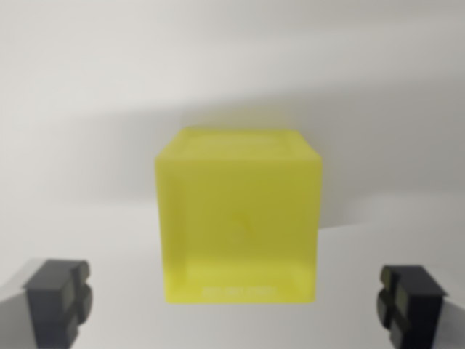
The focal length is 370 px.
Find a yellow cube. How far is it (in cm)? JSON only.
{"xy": [237, 190], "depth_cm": 11.9}
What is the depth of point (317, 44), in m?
0.157
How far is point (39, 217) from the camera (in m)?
0.182
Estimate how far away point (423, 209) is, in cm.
17.9
